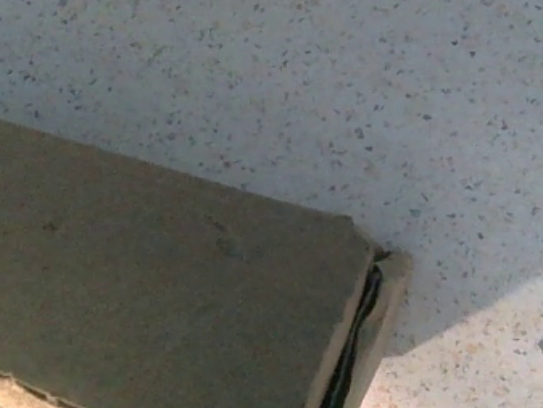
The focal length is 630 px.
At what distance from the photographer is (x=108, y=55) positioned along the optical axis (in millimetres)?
295

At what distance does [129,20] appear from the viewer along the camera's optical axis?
29.3 cm

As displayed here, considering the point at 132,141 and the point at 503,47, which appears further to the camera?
the point at 132,141

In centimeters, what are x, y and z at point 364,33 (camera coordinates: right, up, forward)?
(3.9, 7.2, 26.7)

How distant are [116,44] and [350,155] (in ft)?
0.39

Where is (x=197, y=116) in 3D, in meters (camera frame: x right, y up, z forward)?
(-0.033, 0.038, 0.282)

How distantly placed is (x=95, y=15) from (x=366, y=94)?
13.2cm

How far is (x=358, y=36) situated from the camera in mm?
267

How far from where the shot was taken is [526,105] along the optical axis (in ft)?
0.82

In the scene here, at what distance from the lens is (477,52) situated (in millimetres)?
255

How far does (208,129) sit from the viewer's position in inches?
11.06

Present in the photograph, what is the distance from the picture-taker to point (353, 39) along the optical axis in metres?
0.27

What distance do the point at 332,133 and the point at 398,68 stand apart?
38mm

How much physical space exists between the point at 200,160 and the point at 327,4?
0.09m

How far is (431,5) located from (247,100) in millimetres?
86

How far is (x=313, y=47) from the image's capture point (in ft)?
0.89

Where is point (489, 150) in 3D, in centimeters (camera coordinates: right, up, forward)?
(8.8, 2.1, 25.2)

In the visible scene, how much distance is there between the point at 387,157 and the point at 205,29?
0.10 m

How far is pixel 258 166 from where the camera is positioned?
27.4cm
